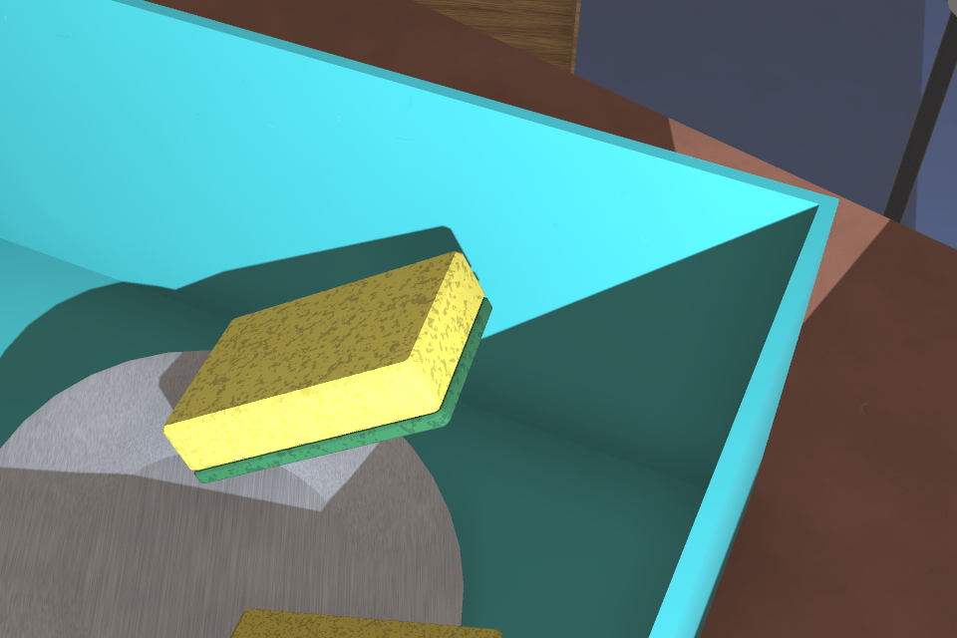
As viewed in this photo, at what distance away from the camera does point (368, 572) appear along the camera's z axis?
509 millimetres

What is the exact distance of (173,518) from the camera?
49.9 cm

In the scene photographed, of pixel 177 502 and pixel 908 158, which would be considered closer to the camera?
pixel 177 502

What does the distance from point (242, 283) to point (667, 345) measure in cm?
20.5

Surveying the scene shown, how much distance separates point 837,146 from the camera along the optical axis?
2.095 meters

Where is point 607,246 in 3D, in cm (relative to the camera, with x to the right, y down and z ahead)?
(4.8, -2.7, 48.0)

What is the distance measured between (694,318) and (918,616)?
0.155 m

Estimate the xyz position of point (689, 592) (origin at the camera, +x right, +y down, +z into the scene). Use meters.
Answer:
(0.053, 0.069, 0.322)

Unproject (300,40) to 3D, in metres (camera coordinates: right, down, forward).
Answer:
(-0.109, -0.171, 0.784)

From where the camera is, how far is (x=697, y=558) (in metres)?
0.329

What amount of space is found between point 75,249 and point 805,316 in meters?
0.361

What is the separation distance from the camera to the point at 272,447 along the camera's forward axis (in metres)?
0.461

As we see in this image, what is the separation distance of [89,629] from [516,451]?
19.4cm

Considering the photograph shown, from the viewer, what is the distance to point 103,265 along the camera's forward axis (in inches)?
24.72

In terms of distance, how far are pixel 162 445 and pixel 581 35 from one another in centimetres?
189.8

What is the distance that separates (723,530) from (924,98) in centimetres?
142.9

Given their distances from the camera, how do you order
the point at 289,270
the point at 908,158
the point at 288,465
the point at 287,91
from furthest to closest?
the point at 908,158, the point at 289,270, the point at 288,465, the point at 287,91

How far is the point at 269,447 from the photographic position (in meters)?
0.461

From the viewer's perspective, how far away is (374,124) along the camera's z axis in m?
0.488

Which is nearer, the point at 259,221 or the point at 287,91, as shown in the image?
the point at 287,91

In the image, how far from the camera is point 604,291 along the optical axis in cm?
49.6

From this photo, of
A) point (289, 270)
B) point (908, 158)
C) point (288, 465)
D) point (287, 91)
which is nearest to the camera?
point (287, 91)
